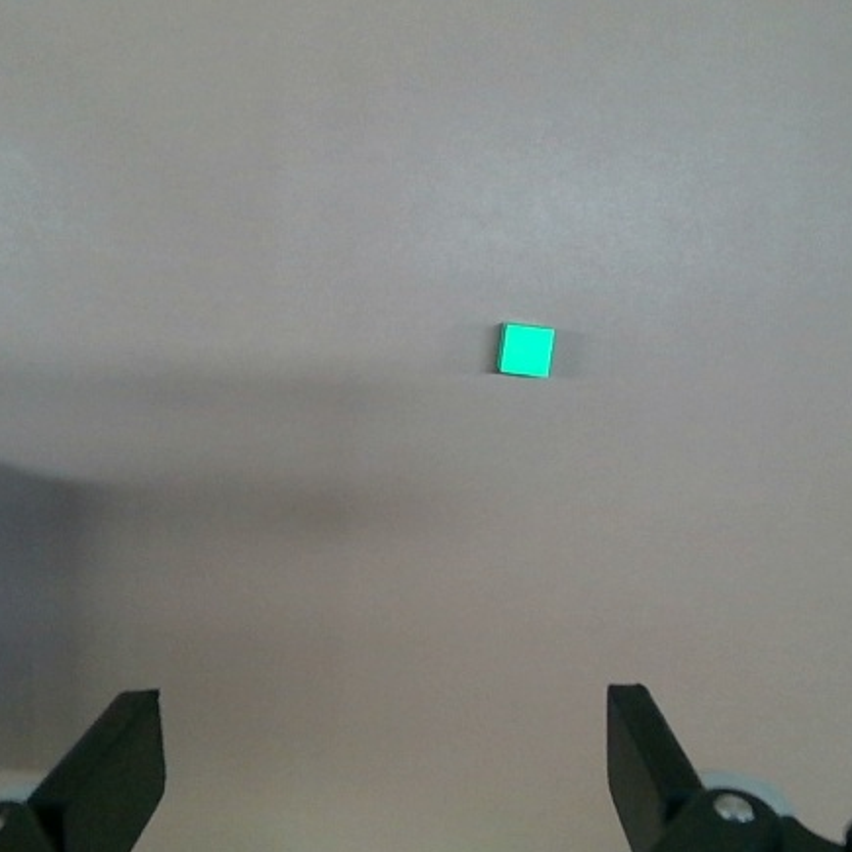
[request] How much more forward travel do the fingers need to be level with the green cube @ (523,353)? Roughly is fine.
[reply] 40 cm
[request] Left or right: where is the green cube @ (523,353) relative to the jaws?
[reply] Right
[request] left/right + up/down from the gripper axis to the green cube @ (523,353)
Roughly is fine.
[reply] 8 cm right, 7 cm up
